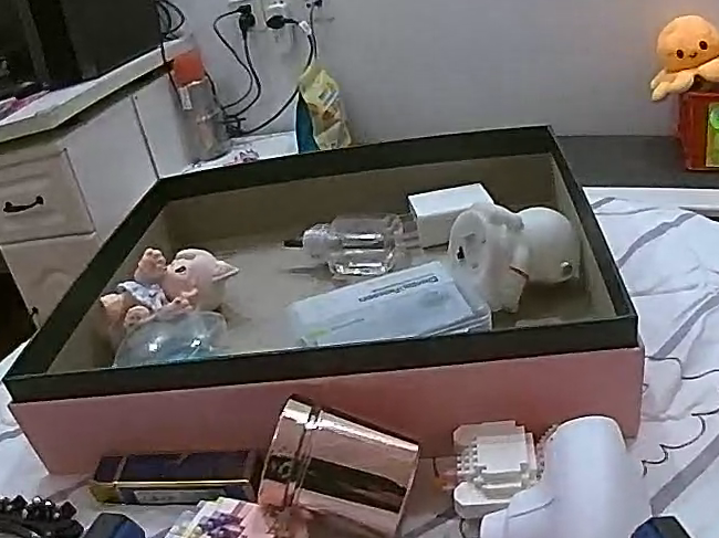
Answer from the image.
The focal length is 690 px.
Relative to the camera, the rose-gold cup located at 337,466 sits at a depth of 23.7 centimeters.
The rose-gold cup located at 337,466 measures 3.6 centimeters across.
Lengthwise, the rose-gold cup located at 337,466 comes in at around 5.2 centimeters.
